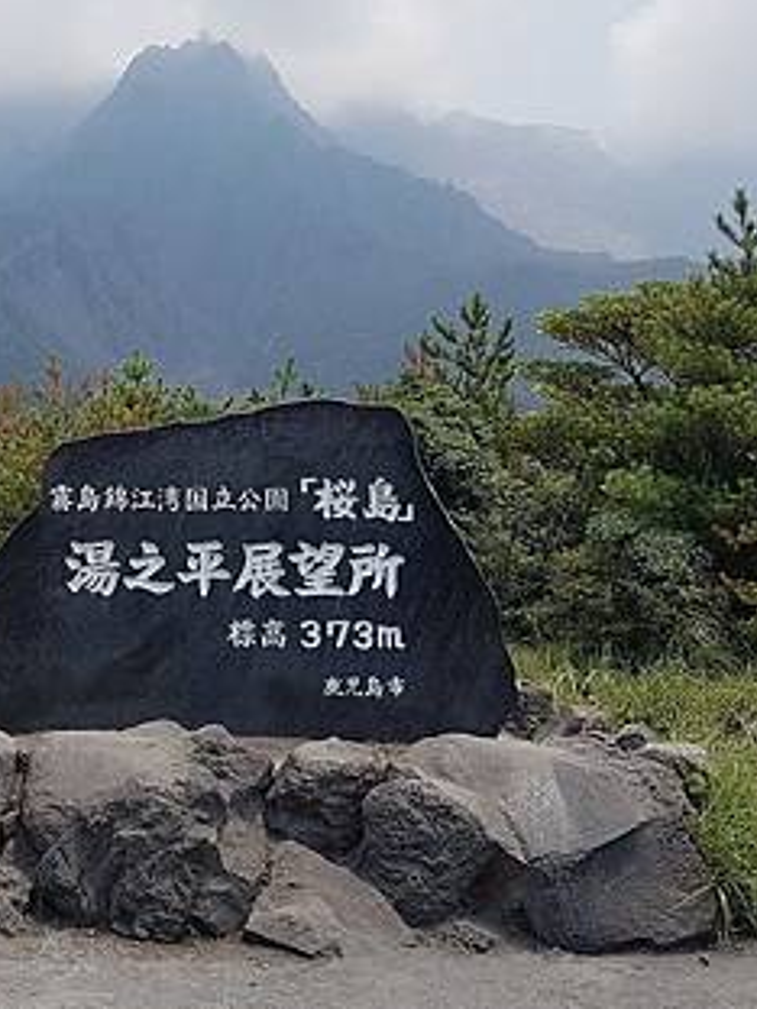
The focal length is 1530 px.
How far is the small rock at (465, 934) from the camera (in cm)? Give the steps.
Edge pixels: (424, 930), (493, 949)
True size: about 25.4 cm
Size in the image = sqrt((493 - 424)^2 + (949 - 930)^2) = 72 px
Depth = focal length * true size / size in the image = 1530 * 25.4 / 72 = 539.8 cm
